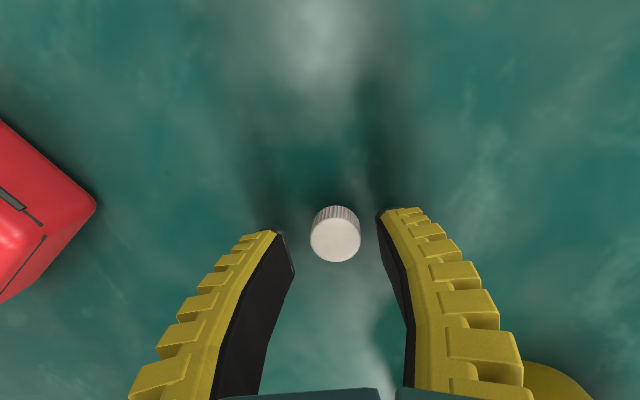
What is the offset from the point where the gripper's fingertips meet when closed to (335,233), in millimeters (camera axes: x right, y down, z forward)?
(2, -7, 6)

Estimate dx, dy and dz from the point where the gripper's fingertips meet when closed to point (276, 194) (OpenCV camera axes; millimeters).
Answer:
(-30, -26, 18)

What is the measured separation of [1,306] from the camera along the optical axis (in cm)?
20.7

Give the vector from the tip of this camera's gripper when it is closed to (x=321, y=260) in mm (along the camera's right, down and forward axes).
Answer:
(-5, 12, 31)

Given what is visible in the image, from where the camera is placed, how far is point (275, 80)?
13.5 centimetres

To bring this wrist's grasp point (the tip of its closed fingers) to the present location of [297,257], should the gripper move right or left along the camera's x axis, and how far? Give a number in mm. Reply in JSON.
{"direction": "left", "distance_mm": 19}

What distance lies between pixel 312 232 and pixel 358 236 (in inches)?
0.90

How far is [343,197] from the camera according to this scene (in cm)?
15.4

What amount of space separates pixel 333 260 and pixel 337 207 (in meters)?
0.028

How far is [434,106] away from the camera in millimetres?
133

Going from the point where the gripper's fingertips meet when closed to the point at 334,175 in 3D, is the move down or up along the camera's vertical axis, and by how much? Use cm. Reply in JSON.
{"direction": "up", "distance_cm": 3.6}

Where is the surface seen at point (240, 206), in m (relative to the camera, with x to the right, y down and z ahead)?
(-0.044, 0.004, 0.161)

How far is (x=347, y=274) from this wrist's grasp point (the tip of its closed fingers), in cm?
4.1

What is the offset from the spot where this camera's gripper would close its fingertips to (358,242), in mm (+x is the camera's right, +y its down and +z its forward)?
(13, -2, 7)

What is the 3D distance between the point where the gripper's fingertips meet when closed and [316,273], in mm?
41

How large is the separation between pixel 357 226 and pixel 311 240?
2.4cm

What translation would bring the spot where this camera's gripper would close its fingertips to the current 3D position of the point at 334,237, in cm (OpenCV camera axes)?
(0.1, -0.5, 0.7)

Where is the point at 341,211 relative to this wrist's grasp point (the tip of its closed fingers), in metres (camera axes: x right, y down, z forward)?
(0.005, -0.018, 0.010)

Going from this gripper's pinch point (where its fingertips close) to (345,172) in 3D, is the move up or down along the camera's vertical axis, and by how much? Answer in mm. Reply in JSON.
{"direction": "up", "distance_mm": 38}

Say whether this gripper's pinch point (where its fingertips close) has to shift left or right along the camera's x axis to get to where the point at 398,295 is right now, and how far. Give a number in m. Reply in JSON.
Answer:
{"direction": "right", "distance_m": 0.023}
